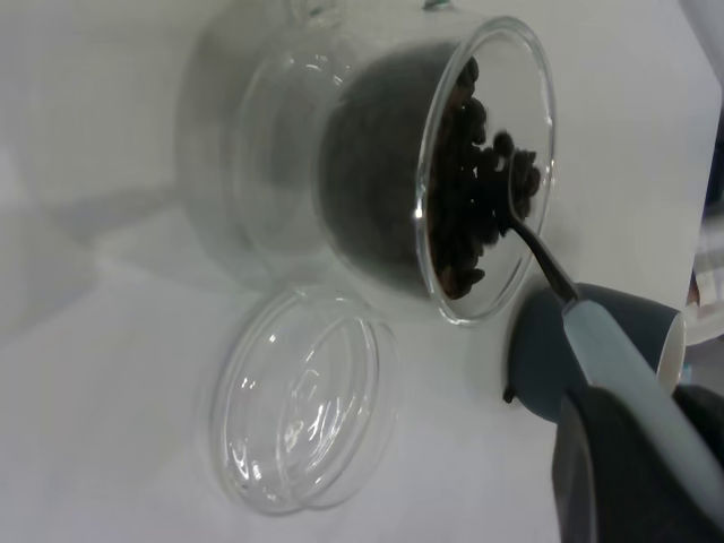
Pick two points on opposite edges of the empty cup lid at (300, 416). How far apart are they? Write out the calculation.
Physical span ≈ 9.4 cm
Opposite edges: (268, 515), (341, 294)
Apparent span = √((341 − 268)² + (515 − 294)²) = 233 px
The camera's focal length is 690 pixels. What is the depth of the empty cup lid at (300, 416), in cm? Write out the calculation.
Depth = focal length × physical span / apparent span = 690 × 9.4 / 233 = 27.8 cm
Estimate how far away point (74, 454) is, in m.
0.201
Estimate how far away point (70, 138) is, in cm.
18.4
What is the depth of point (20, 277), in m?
0.179
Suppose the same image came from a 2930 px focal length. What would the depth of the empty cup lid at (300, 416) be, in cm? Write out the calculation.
Depth = focal length × physical span / apparent span = 2930 × 9.4 / 233 = 118.2 cm
